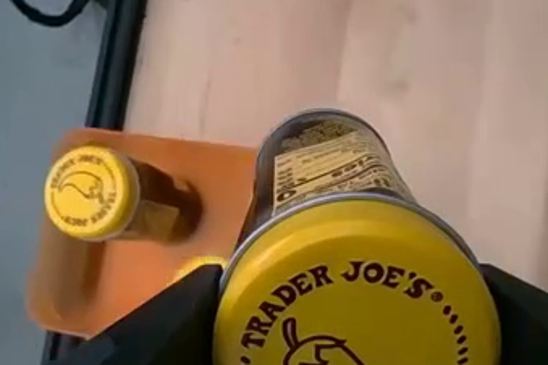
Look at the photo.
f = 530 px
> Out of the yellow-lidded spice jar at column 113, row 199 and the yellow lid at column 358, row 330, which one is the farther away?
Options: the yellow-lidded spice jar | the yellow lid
the yellow-lidded spice jar
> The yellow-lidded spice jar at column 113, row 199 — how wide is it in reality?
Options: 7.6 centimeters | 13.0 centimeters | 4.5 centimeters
4.5 centimeters
